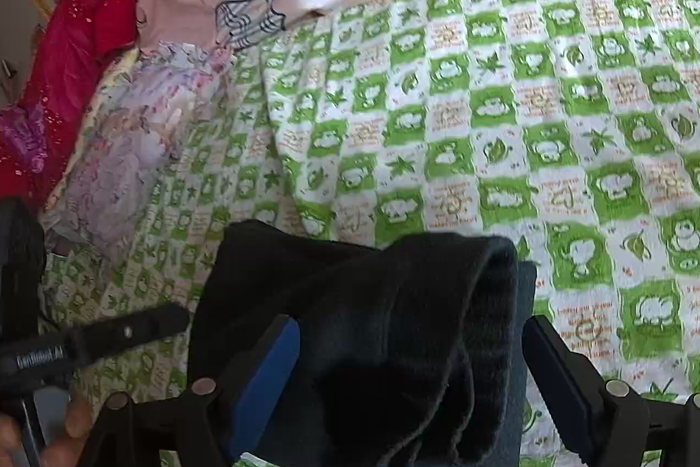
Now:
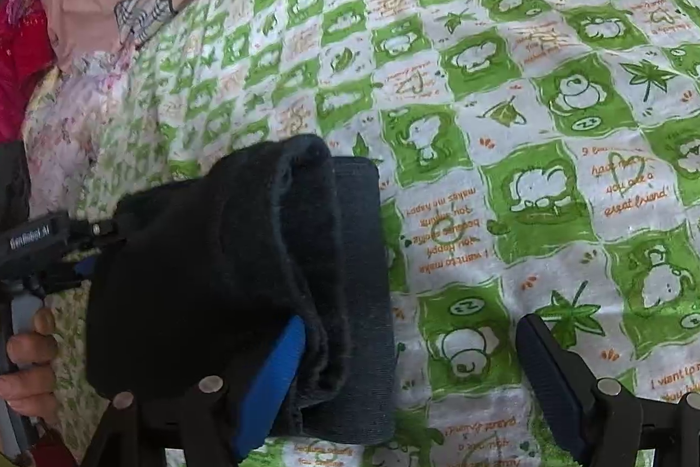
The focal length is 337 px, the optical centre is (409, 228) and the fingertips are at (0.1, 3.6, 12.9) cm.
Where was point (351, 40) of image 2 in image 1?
[503, 131]
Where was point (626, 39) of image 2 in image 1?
out of view
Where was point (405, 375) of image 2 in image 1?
[539, 434]
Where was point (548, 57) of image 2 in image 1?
[670, 201]
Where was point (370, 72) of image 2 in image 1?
[525, 173]
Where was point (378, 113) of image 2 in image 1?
[544, 225]
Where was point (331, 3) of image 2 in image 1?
[478, 80]
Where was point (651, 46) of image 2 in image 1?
out of view
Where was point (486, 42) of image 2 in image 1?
[624, 173]
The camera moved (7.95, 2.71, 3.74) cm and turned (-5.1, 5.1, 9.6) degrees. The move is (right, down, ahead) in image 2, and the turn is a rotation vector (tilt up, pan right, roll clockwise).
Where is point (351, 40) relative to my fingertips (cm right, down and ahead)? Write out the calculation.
In image 1: (503, 131)
Lens distortion: too large to triangulate
Depth by eye: about 21.7 cm
Right of the camera: about -4.3 cm
Down from the camera: about -13.8 cm
From the fingertips = (right, down, depth) - fingertips = (-4.3, -13.8, 21.7) - (0.1, 3.6, 12.9) = (-4.4, -17.4, 8.8) cm
Between the fingers? no
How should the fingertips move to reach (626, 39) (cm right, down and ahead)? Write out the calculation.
In image 1: out of view, so can't triangulate
Depth by eye: about 13.3 cm
Right of the camera: about 11.8 cm
Down from the camera: about -10.3 cm
From the fingertips = (right, down, depth) - fingertips = (11.8, -10.3, 13.3) - (0.1, 3.6, 12.9) = (11.7, -13.9, 0.4) cm
Between the fingers? no
